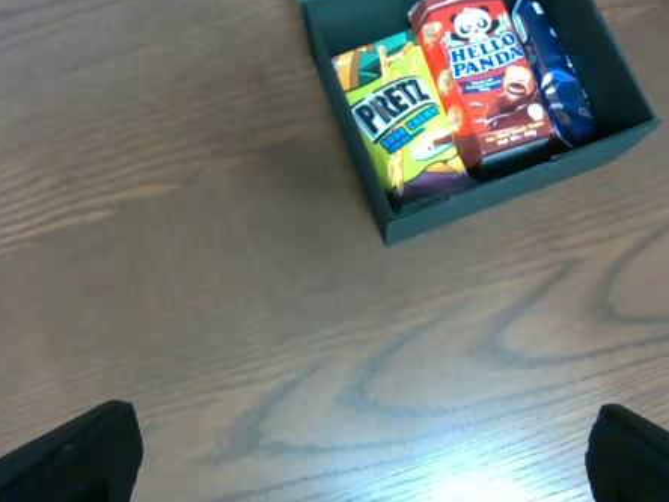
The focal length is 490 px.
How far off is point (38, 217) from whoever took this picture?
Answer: Point (38, 217) has a depth from the camera of 437 millimetres.
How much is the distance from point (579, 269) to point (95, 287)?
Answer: Point (95, 287) lies at a distance from point (579, 269) of about 399 millimetres.
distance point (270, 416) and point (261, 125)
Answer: The distance from point (270, 416) to point (261, 125) is 244 millimetres.
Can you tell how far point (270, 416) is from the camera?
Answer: The range from the camera to point (270, 416) is 387 millimetres.
